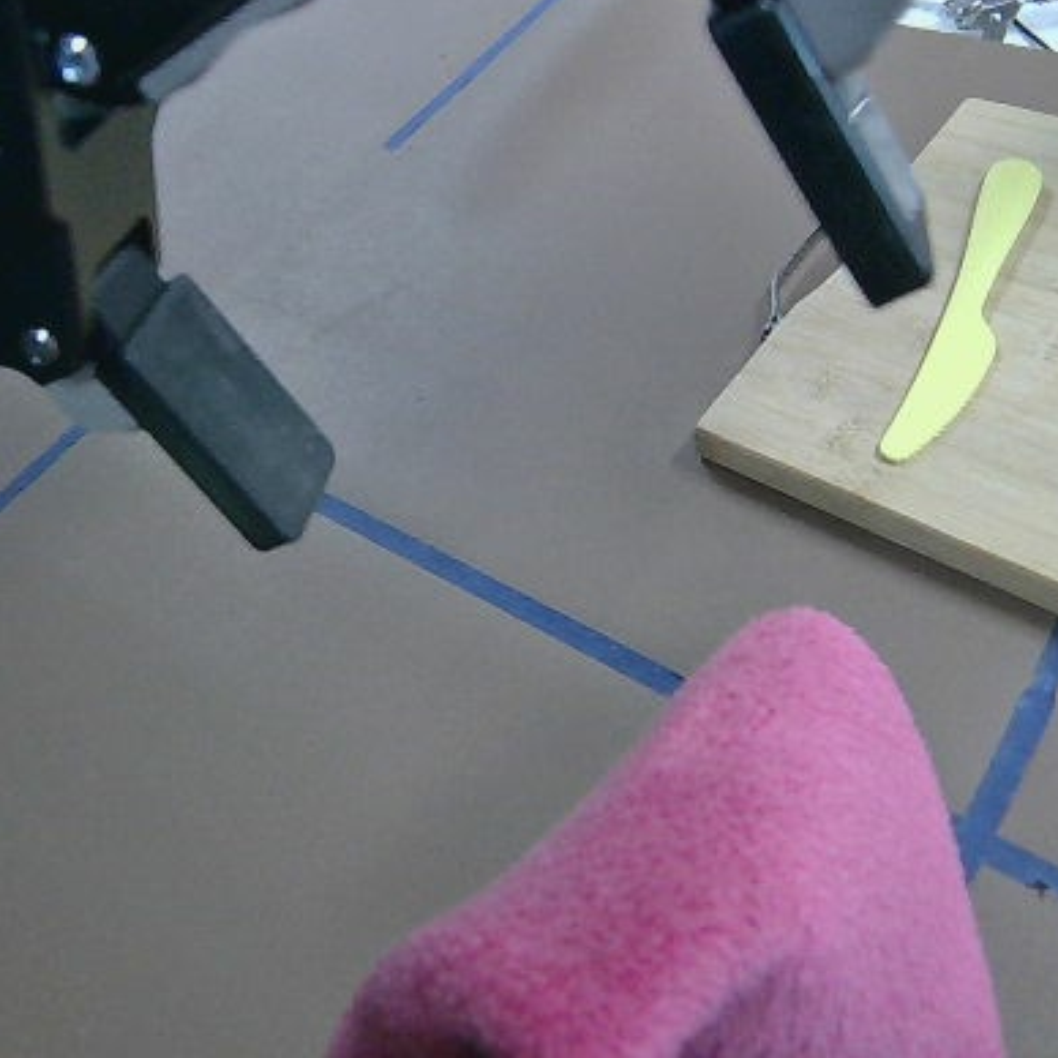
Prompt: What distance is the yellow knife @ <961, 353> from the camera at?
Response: roughly 47.9cm

